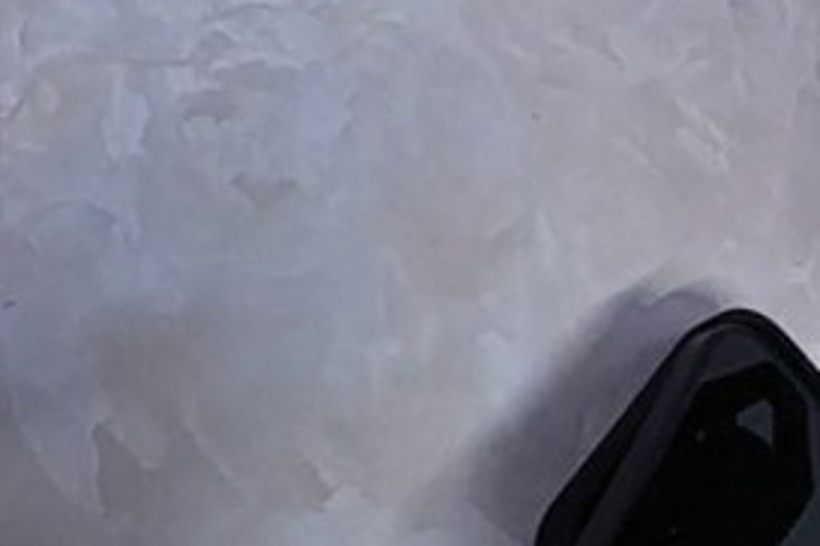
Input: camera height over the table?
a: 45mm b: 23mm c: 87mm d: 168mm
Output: d
